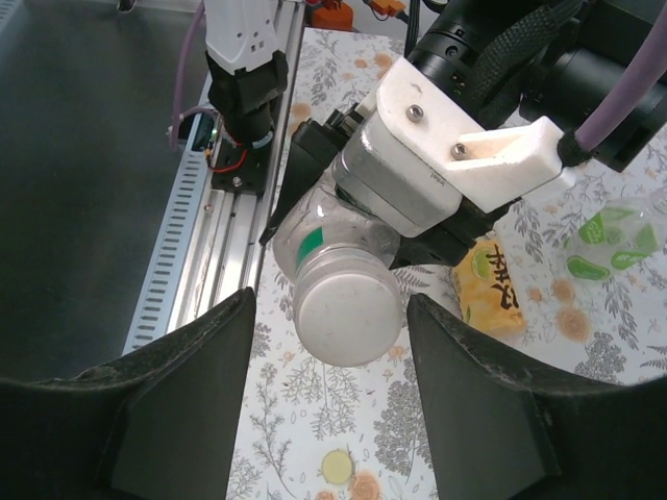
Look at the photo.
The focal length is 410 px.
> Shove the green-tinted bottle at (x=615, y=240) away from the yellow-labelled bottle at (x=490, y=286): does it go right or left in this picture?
Right.
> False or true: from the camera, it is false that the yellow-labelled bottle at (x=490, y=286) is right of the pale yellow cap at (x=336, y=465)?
False.
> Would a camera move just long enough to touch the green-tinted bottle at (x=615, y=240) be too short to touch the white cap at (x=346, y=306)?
No.
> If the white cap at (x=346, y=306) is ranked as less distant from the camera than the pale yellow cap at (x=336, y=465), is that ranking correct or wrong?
Correct.
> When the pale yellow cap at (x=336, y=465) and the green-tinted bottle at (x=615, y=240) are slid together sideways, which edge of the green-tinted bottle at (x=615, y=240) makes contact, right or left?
Left.
